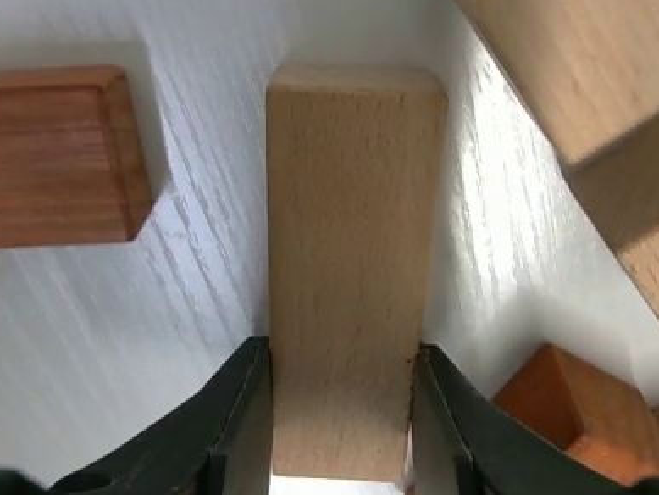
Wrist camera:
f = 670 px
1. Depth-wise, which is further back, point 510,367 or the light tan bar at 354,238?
Point 510,367, by depth.
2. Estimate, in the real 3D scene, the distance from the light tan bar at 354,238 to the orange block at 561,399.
About 2.3 in.
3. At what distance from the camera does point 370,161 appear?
Maybe 4.3 in.
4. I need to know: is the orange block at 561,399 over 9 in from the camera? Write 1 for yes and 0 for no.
0
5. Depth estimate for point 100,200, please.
The camera is 4.7 in from point 100,200.
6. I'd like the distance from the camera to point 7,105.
4.4 in, roughly.
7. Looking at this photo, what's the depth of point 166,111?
About 4.9 in from the camera.
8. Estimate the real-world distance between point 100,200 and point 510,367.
Looks like 3.8 in.
